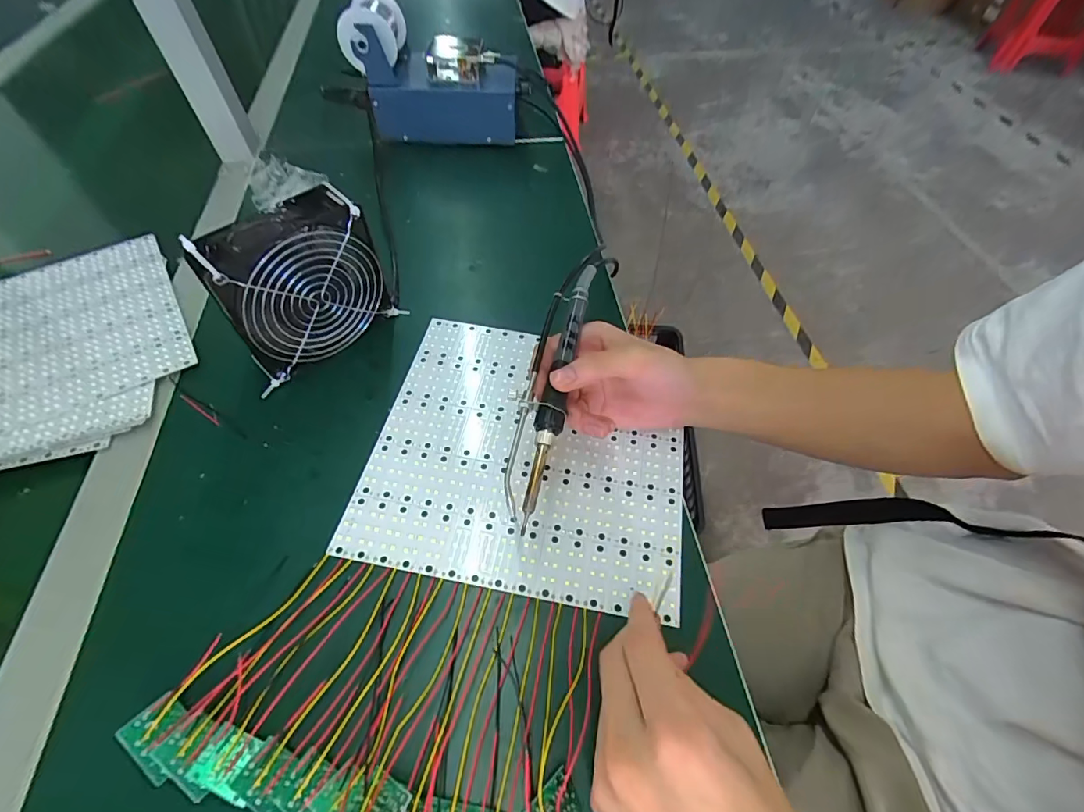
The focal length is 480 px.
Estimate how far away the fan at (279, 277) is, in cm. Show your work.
Edges: (180, 234), (269, 394)
Actual size ≈ 14.6 cm
Apparent size = √((269 − 180)² + (394 − 234)²) = 183 px
Depth = focal length × actual size ÷ apparent size = 480 × 14.6 ÷ 183 = 38.3 cm
